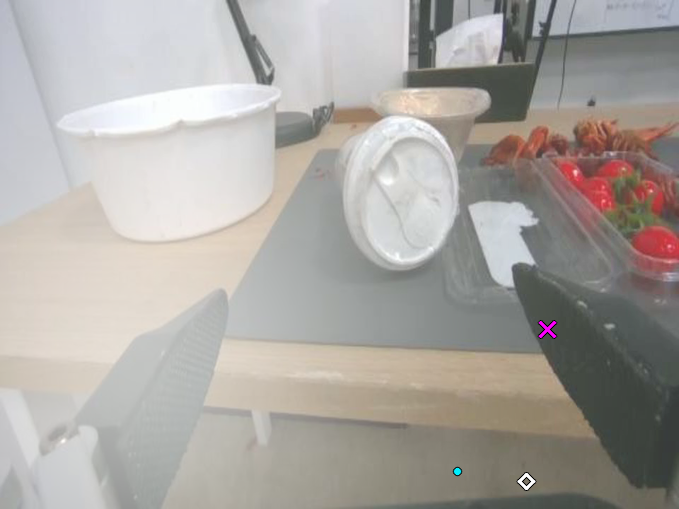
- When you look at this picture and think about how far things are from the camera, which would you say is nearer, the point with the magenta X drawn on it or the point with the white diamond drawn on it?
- The point with the magenta X drawn on it.
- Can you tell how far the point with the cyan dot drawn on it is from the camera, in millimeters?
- ~973 mm.
